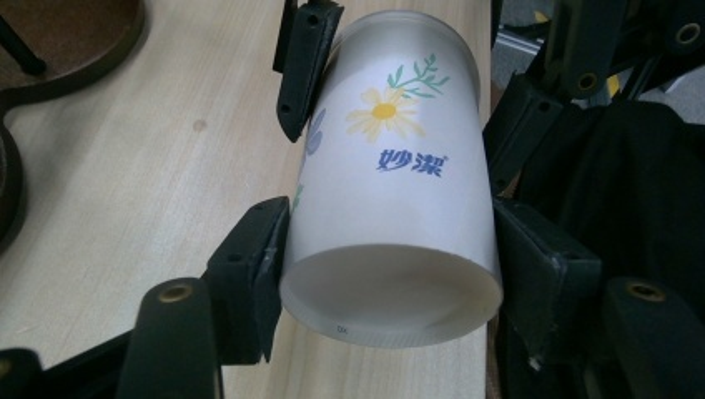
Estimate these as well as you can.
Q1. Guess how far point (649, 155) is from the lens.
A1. 258mm

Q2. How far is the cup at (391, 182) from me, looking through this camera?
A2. 68mm

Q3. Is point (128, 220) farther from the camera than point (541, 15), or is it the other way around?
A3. Point (541, 15)

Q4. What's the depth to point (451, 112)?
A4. 82mm

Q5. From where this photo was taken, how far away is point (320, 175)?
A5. 76mm

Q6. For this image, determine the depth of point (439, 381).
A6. 152mm

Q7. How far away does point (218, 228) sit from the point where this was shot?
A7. 153mm

